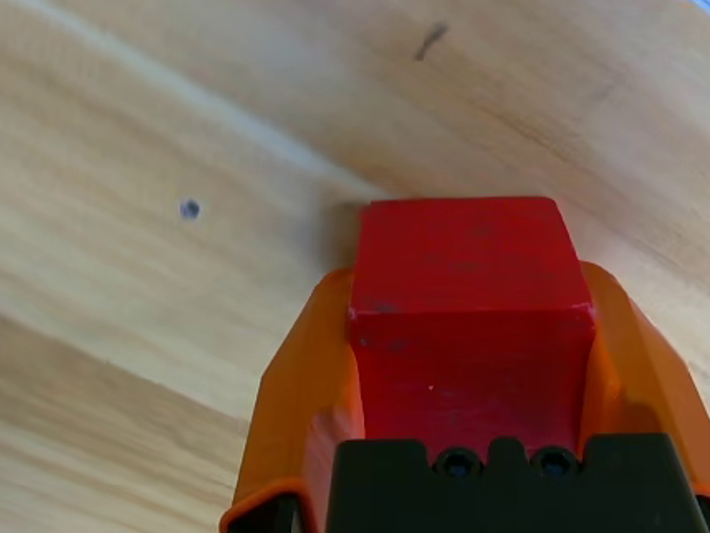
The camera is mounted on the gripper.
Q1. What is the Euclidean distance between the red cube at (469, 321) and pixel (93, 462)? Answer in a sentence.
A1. A straight line from the red cube at (469, 321) to pixel (93, 462) would be 5.3 inches long.

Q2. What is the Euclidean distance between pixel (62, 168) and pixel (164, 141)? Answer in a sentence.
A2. A straight line from pixel (62, 168) to pixel (164, 141) would be 0.9 inches long.

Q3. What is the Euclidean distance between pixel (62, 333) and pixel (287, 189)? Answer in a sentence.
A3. A straight line from pixel (62, 333) to pixel (287, 189) would be 2.8 inches long.

